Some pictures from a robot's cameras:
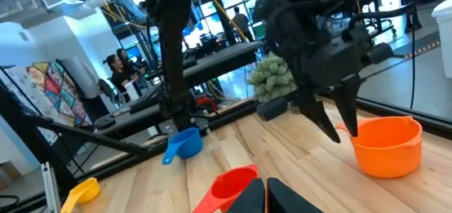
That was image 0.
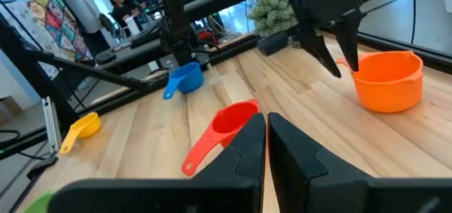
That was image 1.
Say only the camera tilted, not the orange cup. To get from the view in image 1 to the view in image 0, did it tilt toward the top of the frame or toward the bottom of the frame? toward the top of the frame
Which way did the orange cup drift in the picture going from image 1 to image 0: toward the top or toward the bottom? toward the bottom
